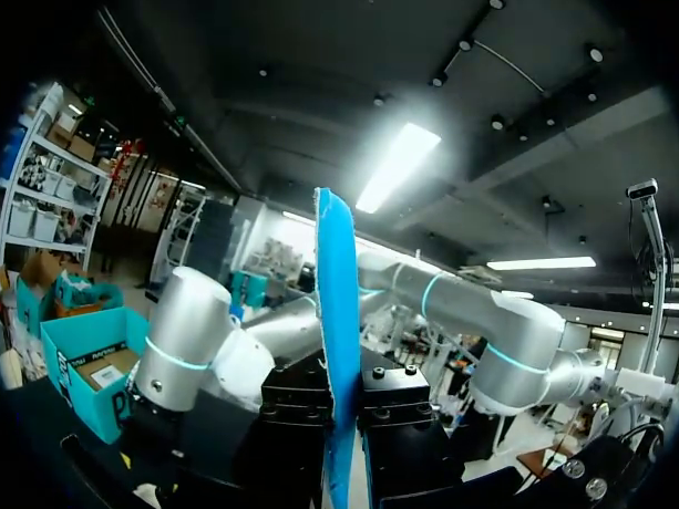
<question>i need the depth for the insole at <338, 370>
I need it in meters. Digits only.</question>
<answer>0.07</answer>
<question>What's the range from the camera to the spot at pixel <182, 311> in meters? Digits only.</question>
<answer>0.22</answer>
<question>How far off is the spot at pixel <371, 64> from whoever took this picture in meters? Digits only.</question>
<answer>1.47</answer>
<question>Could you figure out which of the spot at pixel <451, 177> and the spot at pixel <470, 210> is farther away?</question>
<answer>spot at pixel <470, 210></answer>
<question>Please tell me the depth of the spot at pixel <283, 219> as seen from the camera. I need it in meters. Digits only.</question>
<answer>4.39</answer>
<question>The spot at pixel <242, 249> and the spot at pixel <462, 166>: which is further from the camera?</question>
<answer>spot at pixel <242, 249></answer>
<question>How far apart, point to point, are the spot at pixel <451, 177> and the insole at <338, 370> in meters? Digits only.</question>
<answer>2.91</answer>
